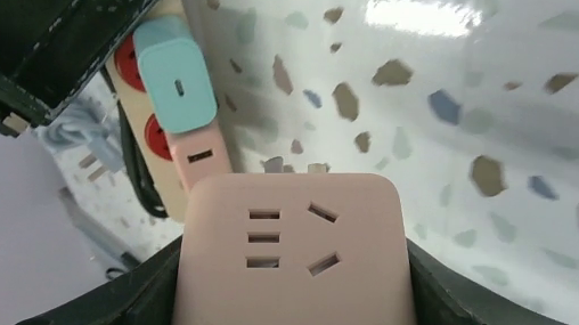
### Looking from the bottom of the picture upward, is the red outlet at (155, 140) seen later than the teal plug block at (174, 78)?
no

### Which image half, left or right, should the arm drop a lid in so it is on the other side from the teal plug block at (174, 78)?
right

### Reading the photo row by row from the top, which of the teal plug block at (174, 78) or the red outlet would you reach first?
the teal plug block

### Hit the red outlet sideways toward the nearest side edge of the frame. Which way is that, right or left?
left

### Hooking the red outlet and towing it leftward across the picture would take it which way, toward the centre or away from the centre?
away from the centre

